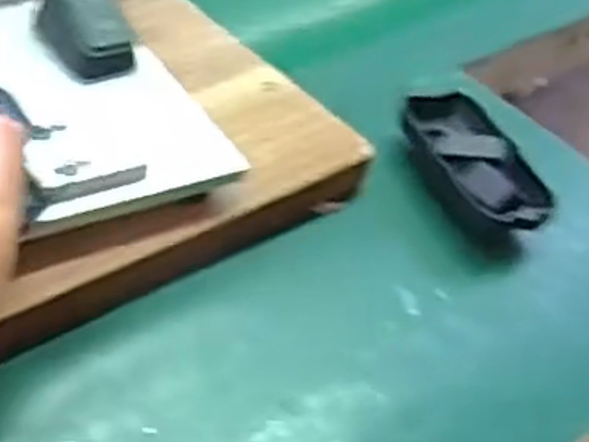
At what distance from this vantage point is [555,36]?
2.659ft

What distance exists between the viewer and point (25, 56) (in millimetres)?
524

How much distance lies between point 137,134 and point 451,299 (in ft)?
0.630

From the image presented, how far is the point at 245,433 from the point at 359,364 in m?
0.076

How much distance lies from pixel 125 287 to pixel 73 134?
82 millimetres

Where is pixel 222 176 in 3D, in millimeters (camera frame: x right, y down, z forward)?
(-38, -23, 496)

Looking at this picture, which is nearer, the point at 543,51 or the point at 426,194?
the point at 426,194

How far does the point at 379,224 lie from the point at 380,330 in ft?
0.264

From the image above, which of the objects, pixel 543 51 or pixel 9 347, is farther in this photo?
pixel 543 51

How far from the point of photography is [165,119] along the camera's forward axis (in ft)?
1.668

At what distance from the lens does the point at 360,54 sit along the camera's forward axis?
0.818 meters

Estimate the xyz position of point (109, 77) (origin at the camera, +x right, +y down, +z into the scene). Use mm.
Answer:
(-103, -81, 530)

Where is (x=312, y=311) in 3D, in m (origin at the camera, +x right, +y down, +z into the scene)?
(0.008, 0.048, 0.510)

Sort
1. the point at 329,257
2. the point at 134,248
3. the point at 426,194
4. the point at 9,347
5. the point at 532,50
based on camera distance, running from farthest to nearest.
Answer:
the point at 532,50 → the point at 426,194 → the point at 329,257 → the point at 134,248 → the point at 9,347

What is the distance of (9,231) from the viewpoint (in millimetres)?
323

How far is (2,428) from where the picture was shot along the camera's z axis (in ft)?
1.302

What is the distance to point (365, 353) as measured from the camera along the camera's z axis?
1.626 feet

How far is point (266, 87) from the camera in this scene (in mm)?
602

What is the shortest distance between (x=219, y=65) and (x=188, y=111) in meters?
0.097

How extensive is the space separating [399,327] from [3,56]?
0.852 feet

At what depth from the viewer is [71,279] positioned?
0.452 m

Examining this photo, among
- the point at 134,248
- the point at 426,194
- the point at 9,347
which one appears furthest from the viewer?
the point at 426,194
